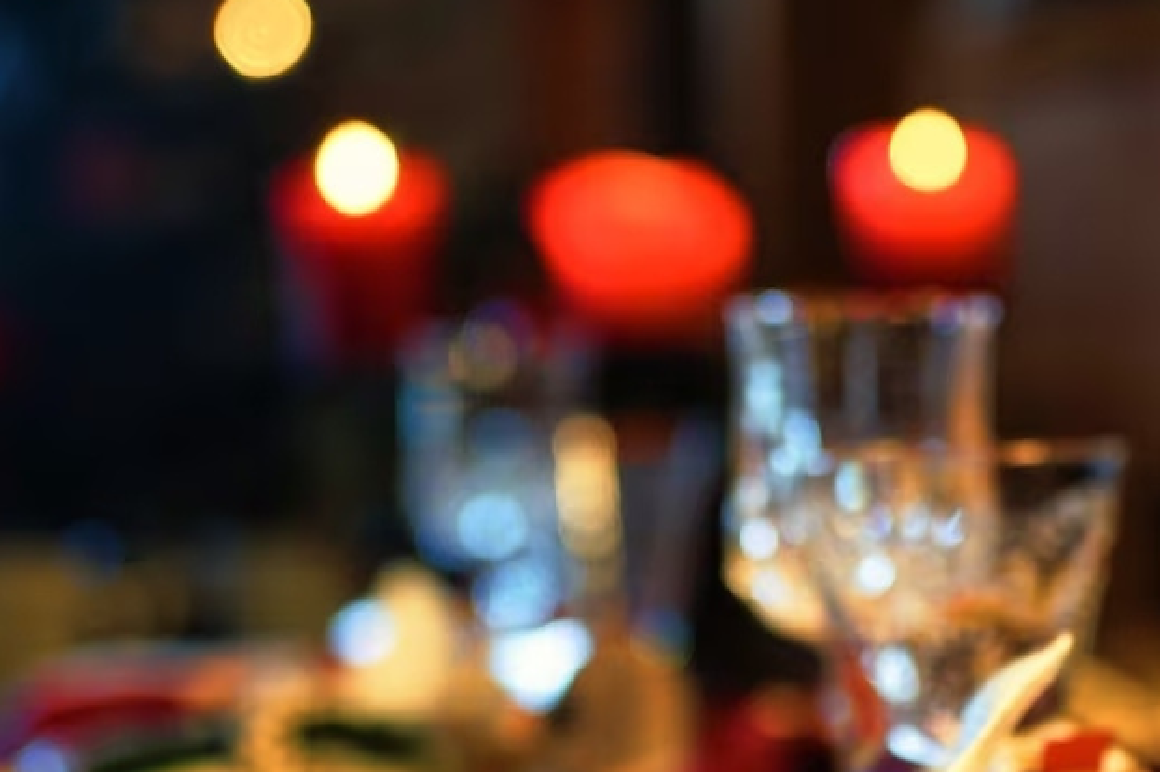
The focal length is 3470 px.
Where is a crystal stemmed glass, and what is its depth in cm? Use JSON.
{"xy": [836, 405], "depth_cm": 118.5}
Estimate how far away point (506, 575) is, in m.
1.567
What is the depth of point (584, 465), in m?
1.566
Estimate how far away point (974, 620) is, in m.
0.982
